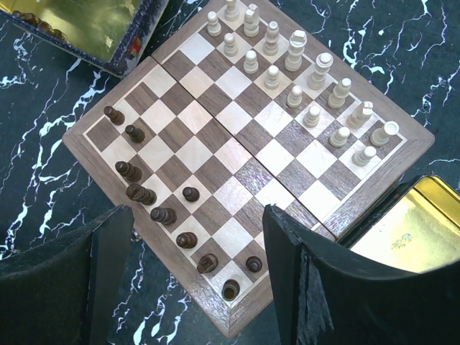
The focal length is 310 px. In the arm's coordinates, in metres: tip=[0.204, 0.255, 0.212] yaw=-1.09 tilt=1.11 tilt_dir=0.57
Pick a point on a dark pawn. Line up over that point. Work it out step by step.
Dark pawn: pixel (129, 172)
Where the gripper would land: (230, 231)
Gap right in the image ≈ -0.097 m
Gap up in the image ≈ 0.058 m
Image right, in the arm's axes = (cos(yaw), sin(yaw)) = (cos(-1.09), sin(-1.09)) = (0.462, -0.887)
Image up, in the arm's axes = (-sin(yaw), cos(yaw)) = (0.887, 0.462)
Move = gap right × image right + gap up × image up = -0.097 × (0.462, -0.887) + 0.058 × (0.887, 0.462) = (0.007, 0.113) m
Goal = tip + move = (0.204, 0.255) + (0.007, 0.113) = (0.211, 0.368) m
Distance to move = √(0.007² + 0.113²) = 0.113 m
Lined up before moving (within 0.02 m)? 0.113 ≥ 0.02, so no
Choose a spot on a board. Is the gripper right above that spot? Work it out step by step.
Board: pixel (229, 145)
Where the gripper would land: (230, 231)
Gap right in the image ≈ 0.001 m
Gap up in the image ≈ 0.090 m
Image right, in the arm's axes = (cos(yaw), sin(yaw)) = (cos(-1.09), sin(-1.09)) = (0.462, -0.887)
Image up, in the arm's axes = (-sin(yaw), cos(yaw)) = (0.887, 0.462)
Move = gap right × image right + gap up × image up = 0.001 × (0.462, -0.887) + 0.090 × (0.887, 0.462) = (0.080, 0.041) m
Goal = tip + move = (0.204, 0.255) + (0.080, 0.041) = (0.284, 0.296) m
Distance to move = √(0.080² + 0.041²) = 0.090 m
Lined up (within 0.02 m)? 0.090 ≥ 0.02, so no
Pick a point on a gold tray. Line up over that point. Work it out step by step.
Gold tray: pixel (432, 230)
Where the gripper would land: (230, 231)
Gap right in the image ≈ 0.200 m
Gap up in the image ≈ -0.001 m
Image right, in the arm's axes = (cos(yaw), sin(yaw)) = (cos(-1.09), sin(-1.09)) = (0.462, -0.887)
Image up, in the arm's axes = (-sin(yaw), cos(yaw)) = (0.887, 0.462)
Move = gap right × image right + gap up × image up = 0.200 × (0.462, -0.887) + (-0.001) × (0.887, 0.462) = (0.092, -0.178) m
Goal = tip + move = (0.204, 0.255) + (0.092, -0.178) = (0.296, 0.077) m
Distance to move = √(0.092² + (-0.178)²) = 0.200 m
Lined up before moving (within 0.02 m)? 0.200 ≥ 0.02, so no
